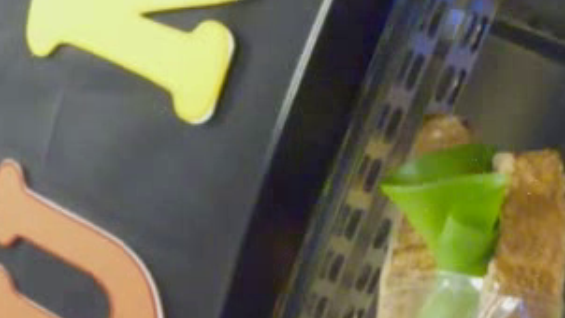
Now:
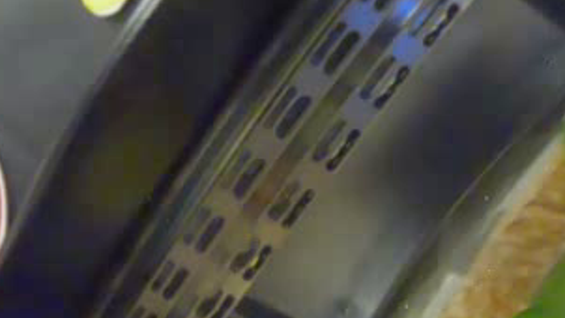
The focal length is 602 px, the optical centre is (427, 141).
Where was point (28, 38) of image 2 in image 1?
[139, 155]
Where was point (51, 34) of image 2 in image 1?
[158, 148]
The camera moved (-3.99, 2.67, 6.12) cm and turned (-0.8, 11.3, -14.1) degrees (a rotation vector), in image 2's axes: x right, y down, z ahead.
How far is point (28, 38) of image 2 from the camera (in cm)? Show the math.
Same point in image 1: (139, 155)
Lens distortion: too large to triangulate
Estimated depth ~ 45.9 cm
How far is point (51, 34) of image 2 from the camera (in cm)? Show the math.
Same point in image 1: (158, 148)
Lens distortion: too large to triangulate
Estimated depth ~ 46.0 cm
